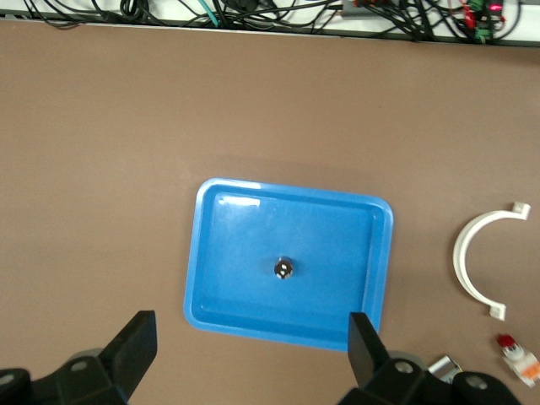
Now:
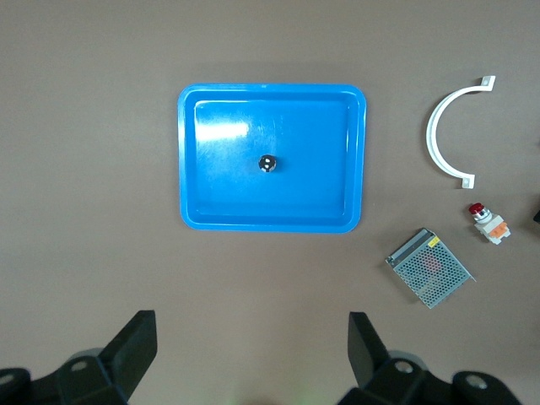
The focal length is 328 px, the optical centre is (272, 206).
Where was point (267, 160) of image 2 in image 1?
[284, 267]
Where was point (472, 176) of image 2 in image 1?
[502, 307]
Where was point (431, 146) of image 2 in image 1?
[459, 267]
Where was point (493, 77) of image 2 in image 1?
[527, 205]
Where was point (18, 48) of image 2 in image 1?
[48, 121]
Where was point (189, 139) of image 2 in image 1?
[203, 230]
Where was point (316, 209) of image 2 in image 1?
[330, 320]
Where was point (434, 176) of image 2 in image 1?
[459, 299]
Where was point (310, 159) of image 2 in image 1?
[329, 266]
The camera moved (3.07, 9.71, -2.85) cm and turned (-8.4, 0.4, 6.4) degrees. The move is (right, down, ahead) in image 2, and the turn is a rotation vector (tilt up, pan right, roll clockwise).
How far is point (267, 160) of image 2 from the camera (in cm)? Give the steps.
Same point in image 1: (284, 267)
Lens distortion: small
With the camera's turn undone = (284, 267) rotated by (8.4, -0.4, -6.4) degrees = (285, 217)
Parallax in y = 217 - 160 = 57 px
Pixels from centre = 217 - 206 = 11 px
Depth = (focal length · move down - pixels from centre · move ahead) / parallax = (328 · 9.71 - 11 · (-2.85)) / 57 = (3184.88 - (-31.35)) / 57 = 3216.23 / 57 = 56.4 cm
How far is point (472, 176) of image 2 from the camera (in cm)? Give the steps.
Same point in image 1: (502, 307)
Lens distortion: small
With the camera's turn undone = (502, 307) rotated by (8.4, -0.4, -6.4) degrees = (499, 231)
Parallax in y = 231 - 176 = 55 px
Pixels from centre = 231 - 206 = 25 px
Depth = (focal length · move down - pixels from centre · move ahead) / parallax = (328 · 9.71 - 25 · (-2.85)) / 55 = (3184.88 - (-71.25)) / 55 = 3256.13 / 55 = 59.2 cm
